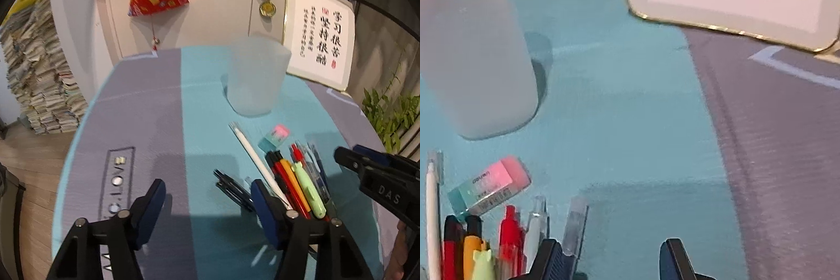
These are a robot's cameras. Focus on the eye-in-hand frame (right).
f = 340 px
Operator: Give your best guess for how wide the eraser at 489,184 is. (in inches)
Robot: About 0.8 in.
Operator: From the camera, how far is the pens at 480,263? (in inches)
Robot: About 6.0 in.
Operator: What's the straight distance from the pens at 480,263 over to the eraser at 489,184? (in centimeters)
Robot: About 4.9 cm.
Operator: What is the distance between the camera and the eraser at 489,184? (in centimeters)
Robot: About 18.5 cm.
